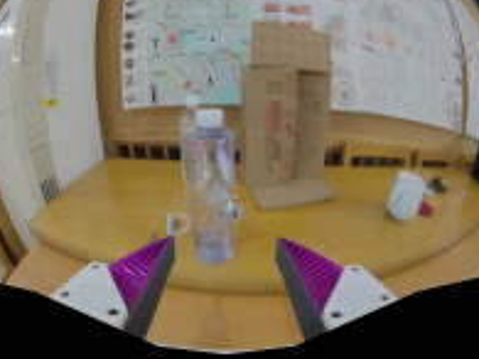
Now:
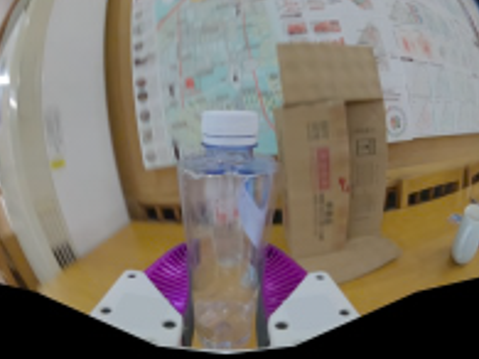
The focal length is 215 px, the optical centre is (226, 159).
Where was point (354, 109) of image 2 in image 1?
[306, 77]
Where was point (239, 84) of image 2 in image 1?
[215, 45]
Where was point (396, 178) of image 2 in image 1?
[341, 140]
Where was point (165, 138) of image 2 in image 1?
[145, 84]
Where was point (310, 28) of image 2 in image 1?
[284, 8]
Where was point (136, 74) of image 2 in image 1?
[125, 27]
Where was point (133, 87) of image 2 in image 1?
[121, 37]
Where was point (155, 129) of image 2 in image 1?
[137, 75]
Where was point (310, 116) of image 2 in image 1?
[269, 76]
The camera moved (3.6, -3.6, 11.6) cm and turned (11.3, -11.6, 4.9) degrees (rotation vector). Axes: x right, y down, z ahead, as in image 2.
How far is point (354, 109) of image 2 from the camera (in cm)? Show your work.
Same point in image 1: (306, 77)
Lens distortion: too large to triangulate
Depth ~ 35.3 cm
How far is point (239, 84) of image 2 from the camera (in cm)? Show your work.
Same point in image 1: (215, 45)
Lens distortion: too large to triangulate
Depth ~ 56.1 cm
